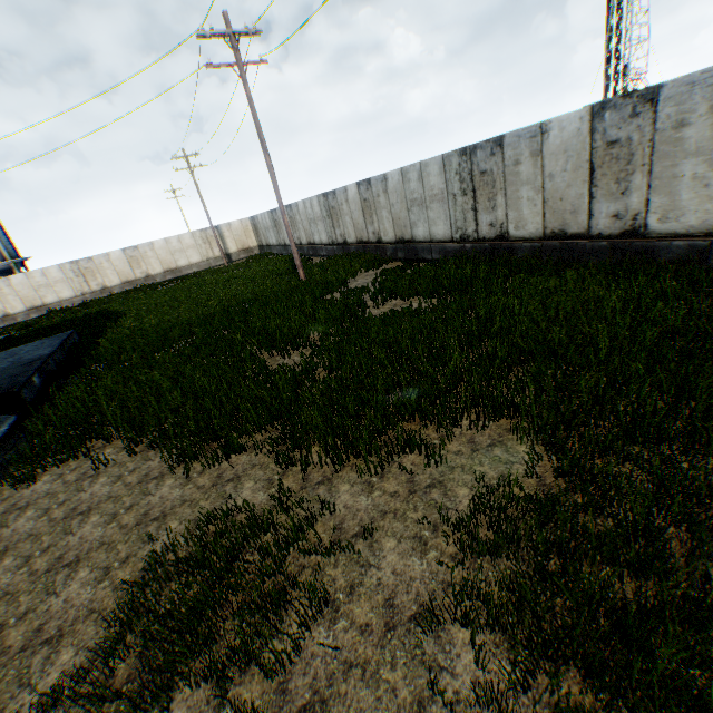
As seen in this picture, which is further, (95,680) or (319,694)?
(95,680)

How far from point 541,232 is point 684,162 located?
335 centimetres

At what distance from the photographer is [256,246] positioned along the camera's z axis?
37.7m

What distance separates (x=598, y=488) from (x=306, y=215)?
77.5 ft

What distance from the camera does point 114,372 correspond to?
1016 cm

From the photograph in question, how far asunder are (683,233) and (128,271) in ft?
125

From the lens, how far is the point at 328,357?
23.7 feet

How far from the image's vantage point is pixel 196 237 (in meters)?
34.8

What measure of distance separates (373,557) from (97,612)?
2897 millimetres

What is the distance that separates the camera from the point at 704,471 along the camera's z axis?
3.26 metres

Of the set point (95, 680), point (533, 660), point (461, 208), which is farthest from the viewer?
point (461, 208)

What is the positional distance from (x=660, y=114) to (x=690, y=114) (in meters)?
0.51

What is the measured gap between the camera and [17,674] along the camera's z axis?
3.26 m

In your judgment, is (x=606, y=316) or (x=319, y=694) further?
(x=606, y=316)

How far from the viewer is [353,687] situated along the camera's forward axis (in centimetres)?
260

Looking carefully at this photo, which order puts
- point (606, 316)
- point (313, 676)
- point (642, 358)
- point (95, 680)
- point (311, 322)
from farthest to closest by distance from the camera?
point (311, 322) > point (606, 316) > point (642, 358) > point (95, 680) > point (313, 676)

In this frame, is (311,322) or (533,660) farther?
(311,322)

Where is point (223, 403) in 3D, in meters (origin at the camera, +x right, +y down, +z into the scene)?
(-2.59, 0.92, 6.93)

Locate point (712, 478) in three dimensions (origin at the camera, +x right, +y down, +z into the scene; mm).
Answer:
(3420, 1172, 3426)

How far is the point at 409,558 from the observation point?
340 cm

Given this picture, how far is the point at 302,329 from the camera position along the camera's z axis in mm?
9742

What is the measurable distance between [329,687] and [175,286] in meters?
27.4

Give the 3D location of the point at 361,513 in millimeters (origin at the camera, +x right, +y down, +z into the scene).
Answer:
(56, 1763, 4016)
